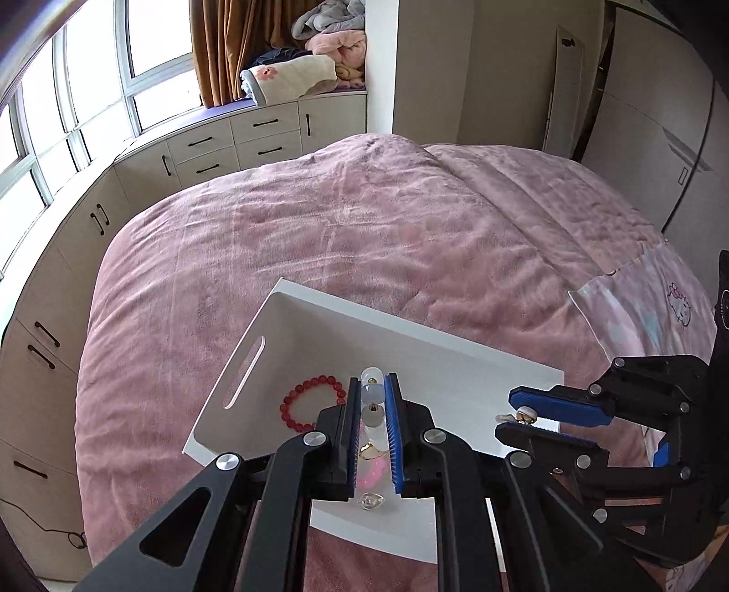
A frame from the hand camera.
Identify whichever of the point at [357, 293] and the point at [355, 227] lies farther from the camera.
The point at [355, 227] is further away.
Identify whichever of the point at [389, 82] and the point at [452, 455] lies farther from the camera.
The point at [389, 82] is further away.
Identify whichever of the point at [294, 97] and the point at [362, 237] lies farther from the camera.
The point at [294, 97] is further away.
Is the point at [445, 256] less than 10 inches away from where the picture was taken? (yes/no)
No
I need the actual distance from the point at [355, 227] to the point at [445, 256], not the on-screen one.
It comes to 6.1 inches.
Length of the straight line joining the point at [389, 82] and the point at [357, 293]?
~45.7 inches
